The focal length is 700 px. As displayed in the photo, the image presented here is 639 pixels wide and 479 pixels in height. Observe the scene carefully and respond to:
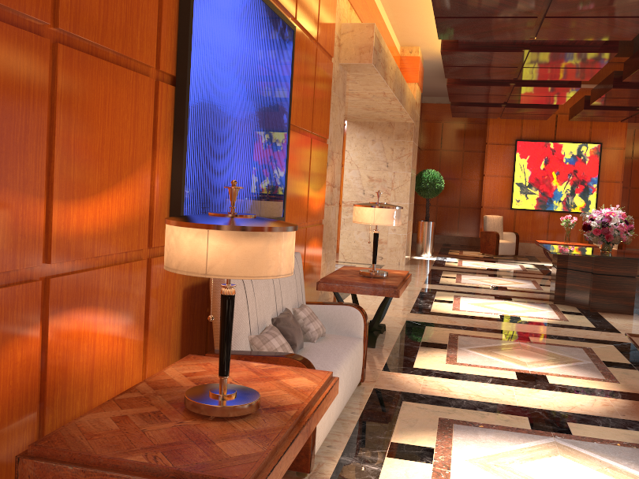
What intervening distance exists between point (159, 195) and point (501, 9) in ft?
16.7

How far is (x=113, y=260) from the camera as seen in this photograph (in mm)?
2840

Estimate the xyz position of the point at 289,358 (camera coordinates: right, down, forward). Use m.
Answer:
(-0.14, 0.56, 3.32)

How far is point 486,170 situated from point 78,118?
16129mm

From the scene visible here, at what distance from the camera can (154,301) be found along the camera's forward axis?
10.5ft

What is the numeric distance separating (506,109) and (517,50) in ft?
20.2

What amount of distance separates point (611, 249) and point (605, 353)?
3.39 m

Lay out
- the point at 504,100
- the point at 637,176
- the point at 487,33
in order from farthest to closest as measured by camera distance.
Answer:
the point at 637,176, the point at 504,100, the point at 487,33

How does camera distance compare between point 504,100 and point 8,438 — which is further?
point 504,100

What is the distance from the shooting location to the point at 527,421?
14.7 feet

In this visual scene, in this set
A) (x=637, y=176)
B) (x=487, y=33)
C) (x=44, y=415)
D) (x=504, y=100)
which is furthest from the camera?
(x=637, y=176)

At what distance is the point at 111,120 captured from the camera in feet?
8.85

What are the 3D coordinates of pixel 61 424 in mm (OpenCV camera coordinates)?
(-936, 670, 2506)

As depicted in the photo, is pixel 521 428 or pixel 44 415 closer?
pixel 44 415

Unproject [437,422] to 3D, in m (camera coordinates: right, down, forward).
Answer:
(0.72, 1.13, 4.36)

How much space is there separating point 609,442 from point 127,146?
326 centimetres

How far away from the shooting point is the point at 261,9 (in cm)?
431

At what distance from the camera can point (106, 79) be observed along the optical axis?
8.63 feet

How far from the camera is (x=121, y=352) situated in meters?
2.92

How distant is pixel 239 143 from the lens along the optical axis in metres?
4.08

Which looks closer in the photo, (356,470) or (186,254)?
(186,254)

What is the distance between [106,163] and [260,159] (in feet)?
6.27

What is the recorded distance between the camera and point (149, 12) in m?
2.94
